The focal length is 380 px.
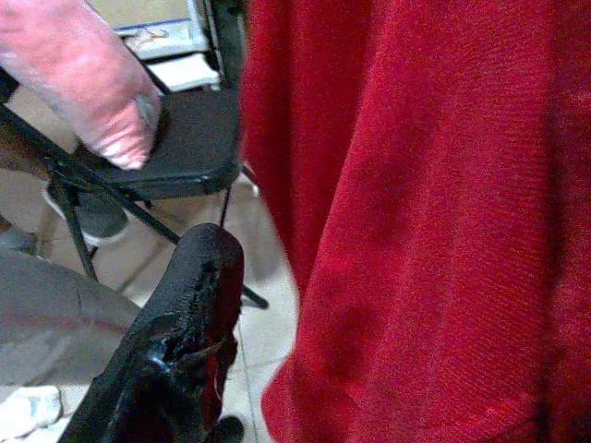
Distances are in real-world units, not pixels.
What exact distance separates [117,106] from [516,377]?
780 mm

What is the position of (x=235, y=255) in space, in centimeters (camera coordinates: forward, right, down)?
(8.7, -1.4, 0.9)

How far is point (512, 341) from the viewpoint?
0.225 ft

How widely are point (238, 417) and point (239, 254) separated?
0.805 m

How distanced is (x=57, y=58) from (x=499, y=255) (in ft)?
2.507

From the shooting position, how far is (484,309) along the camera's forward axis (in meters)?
0.071

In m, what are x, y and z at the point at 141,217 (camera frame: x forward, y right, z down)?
(0.760, -0.315, -0.002)

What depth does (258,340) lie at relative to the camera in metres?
0.862

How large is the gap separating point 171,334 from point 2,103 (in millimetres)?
704

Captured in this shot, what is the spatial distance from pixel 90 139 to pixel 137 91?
138 millimetres

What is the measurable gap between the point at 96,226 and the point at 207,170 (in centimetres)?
33.9

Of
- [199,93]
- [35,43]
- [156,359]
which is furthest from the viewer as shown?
[199,93]

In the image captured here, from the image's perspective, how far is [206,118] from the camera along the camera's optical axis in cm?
85.1

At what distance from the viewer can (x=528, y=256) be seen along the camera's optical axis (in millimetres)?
67

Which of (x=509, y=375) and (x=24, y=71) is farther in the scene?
(x=24, y=71)

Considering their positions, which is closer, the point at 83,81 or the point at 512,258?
the point at 512,258

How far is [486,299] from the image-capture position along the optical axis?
71 millimetres

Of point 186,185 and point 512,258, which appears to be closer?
point 512,258

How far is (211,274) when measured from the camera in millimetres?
76

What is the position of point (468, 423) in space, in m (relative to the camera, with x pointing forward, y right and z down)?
(0.070, 0.032, 0.038)

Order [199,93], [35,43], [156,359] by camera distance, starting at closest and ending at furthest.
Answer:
[156,359]
[35,43]
[199,93]

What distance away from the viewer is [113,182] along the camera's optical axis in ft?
2.307

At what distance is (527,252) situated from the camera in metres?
0.067
